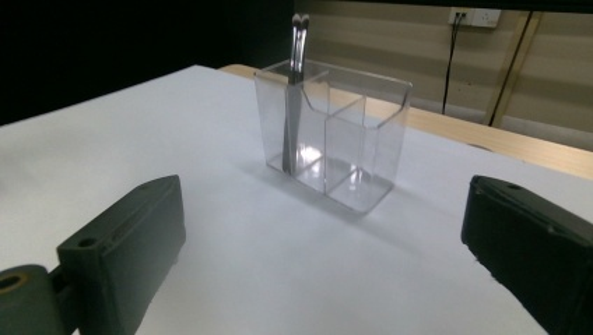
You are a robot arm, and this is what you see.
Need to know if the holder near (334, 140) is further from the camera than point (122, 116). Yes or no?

No.

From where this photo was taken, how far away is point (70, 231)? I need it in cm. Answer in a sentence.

The camera is separated from point (70, 231) by 26.3 cm.

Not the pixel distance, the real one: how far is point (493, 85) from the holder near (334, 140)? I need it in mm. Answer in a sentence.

The distance from point (493, 85) to the holder near (334, 140) is 1309 mm.

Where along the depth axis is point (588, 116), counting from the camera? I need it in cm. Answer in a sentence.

The estimated depth of point (588, 116) from the camera is 109.0 cm.

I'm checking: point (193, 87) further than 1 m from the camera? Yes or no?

No.

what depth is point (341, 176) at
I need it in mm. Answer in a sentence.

Point (341, 176) appears at a camera distance of 256 mm.

